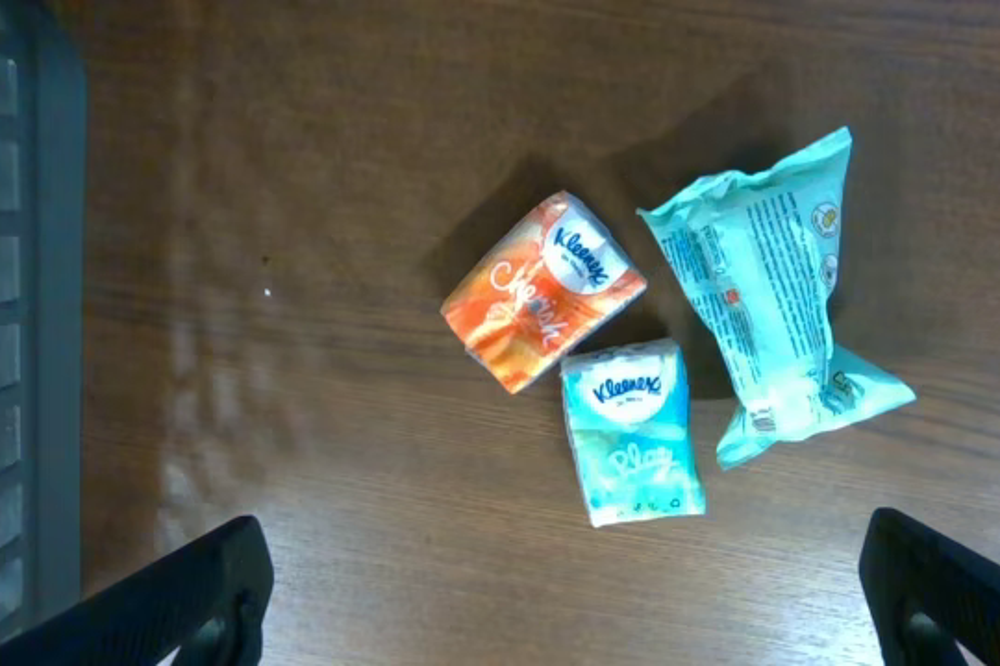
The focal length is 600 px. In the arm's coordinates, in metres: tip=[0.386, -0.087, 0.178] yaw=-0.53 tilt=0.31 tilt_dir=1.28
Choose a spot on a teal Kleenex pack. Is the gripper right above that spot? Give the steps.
Teal Kleenex pack: at (625, 382)
Where the gripper would land: (597, 354)
Error right in the image ≈ 0.012 m
Error up in the image ≈ -0.010 m
Image right, in the arm's axes = (cos(yaw), sin(yaw)) = (cos(-0.53), sin(-0.53)) = (0.863, -0.506)
Image up, in the arm's axes = (-sin(yaw), cos(yaw)) = (0.506, 0.863)
Move = error right · image right + error up · image up = 0.012 · (0.863, -0.506) + (-0.010) · (0.506, 0.863) = (0.005, -0.015) m
Target = tip + move = (0.386, -0.087) + (0.005, -0.015) = (0.391, -0.102) m
Distance to move = √(0.005² + (-0.015)²) = 0.016 m
Lined up (within 0.02 m)? 0.016 < 0.02, so yes
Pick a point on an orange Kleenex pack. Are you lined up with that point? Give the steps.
Orange Kleenex pack: at (554, 280)
Where the gripper would land: (597, 354)
Error right in the image ≈ -0.018 m
Error up in the image ≈ 0.031 m
Image right, in the arm's axes = (cos(yaw), sin(yaw)) = (cos(-0.53), sin(-0.53)) = (0.863, -0.506)
Image up, in the arm's axes = (-sin(yaw), cos(yaw)) = (0.506, 0.863)
Move = error right · image right + error up · image up = -0.018 · (0.863, -0.506) + 0.031 · (0.506, 0.863) = (0.000, 0.036) m
Target = tip + move = (0.386, -0.087) + (0.000, 0.036) = (0.386, -0.051) m
Distance to move = √(0.000² + 0.036²) = 0.036 m
Lined up (within 0.02 m)? 0.036 ≥ 0.02, so no
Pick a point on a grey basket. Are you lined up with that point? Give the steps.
Grey basket: at (32, 104)
Where the gripper would land: (597, 354)
Error right in the image ≈ -0.243 m
Error up in the image ≈ 0.103 m
Image right, in the arm's axes = (cos(yaw), sin(yaw)) = (cos(-0.53), sin(-0.53)) = (0.863, -0.506)
Image up, in the arm's axes = (-sin(yaw), cos(yaw)) = (0.506, 0.863)
Move = error right · image right + error up · image up = -0.243 · (0.863, -0.506) + 0.103 · (0.506, 0.863) = (-0.158, 0.212) m
Target = tip + move = (0.386, -0.087) + (-0.158, 0.212) = (0.228, 0.125) m
Distance to move = √((-0.158)² + 0.212²) = 0.264 m
Lined up (within 0.02 m)? 0.264 ≥ 0.02, so no
